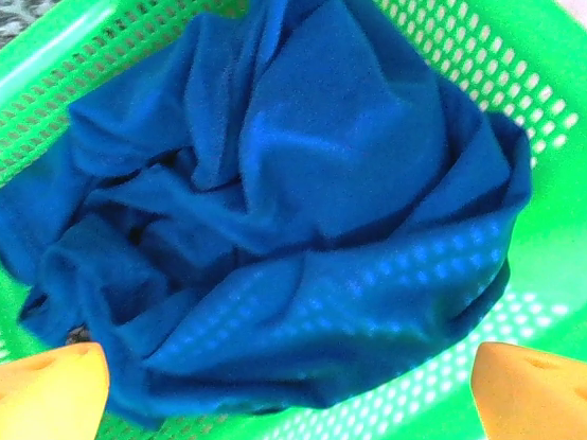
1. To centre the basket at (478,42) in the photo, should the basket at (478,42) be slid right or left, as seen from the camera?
left
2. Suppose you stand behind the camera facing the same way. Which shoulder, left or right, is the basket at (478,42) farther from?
left
